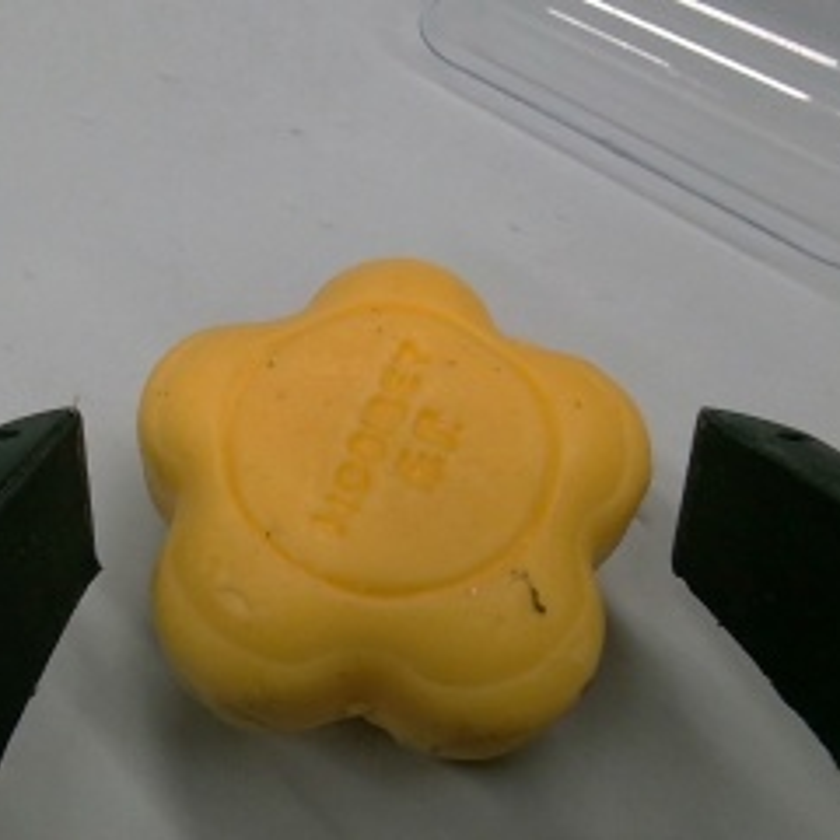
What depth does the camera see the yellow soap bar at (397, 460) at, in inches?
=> 3 inches
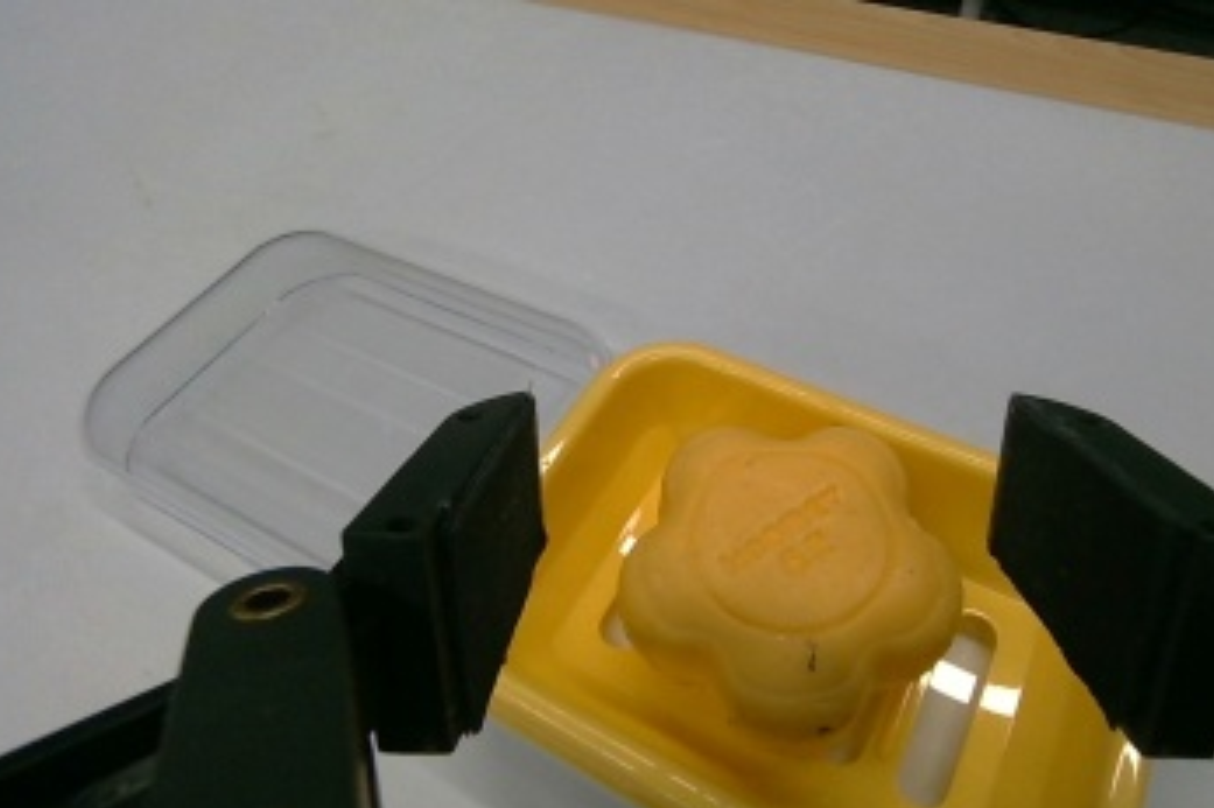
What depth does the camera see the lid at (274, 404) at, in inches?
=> 9 inches
